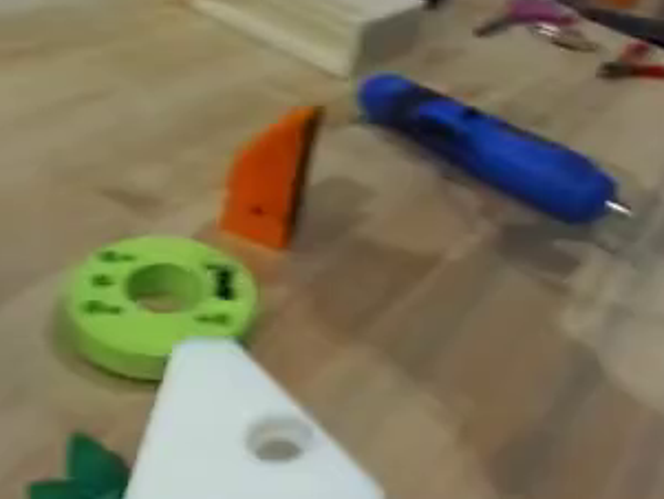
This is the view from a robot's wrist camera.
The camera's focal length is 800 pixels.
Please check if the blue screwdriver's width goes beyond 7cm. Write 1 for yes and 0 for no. 0
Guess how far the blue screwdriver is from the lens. 56.0cm
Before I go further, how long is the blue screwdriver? 21.4cm
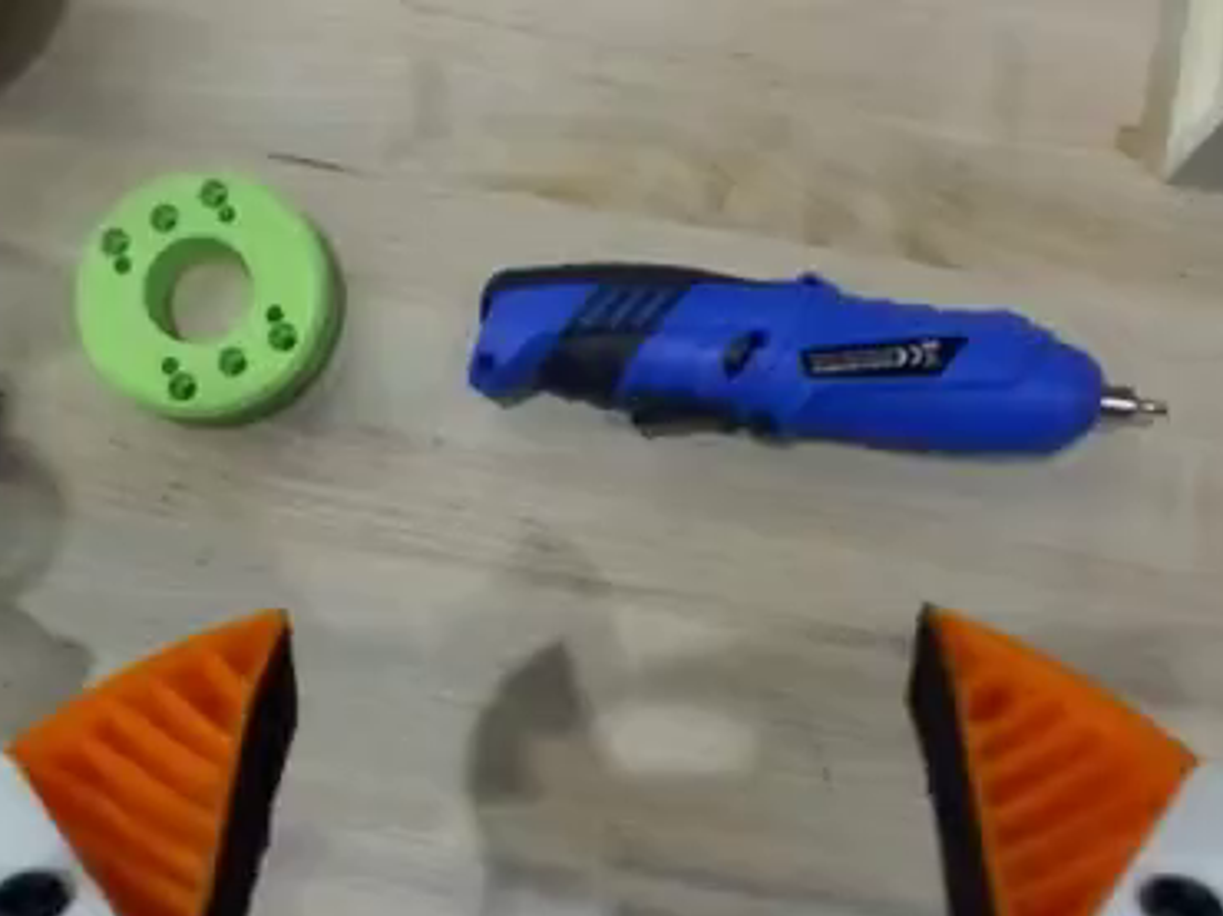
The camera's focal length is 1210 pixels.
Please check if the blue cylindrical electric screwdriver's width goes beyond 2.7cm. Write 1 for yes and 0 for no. 1
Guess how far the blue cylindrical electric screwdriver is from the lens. 38.1cm
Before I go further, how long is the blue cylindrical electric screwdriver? 20.2cm
